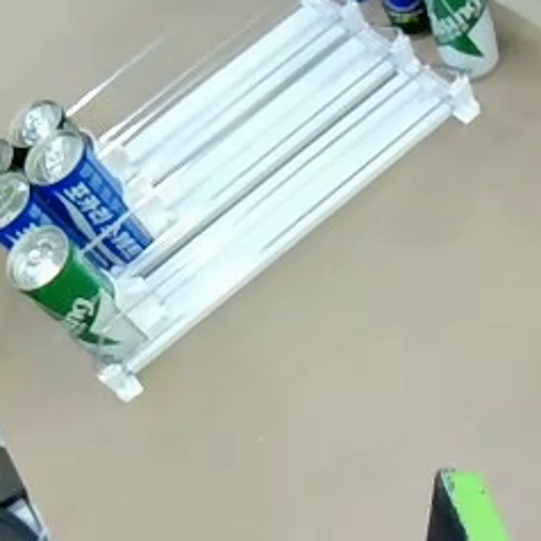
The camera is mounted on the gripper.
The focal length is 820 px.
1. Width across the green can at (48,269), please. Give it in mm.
Approx. 46 millimeters.
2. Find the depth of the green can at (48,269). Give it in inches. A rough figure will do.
Approx. 22 inches.
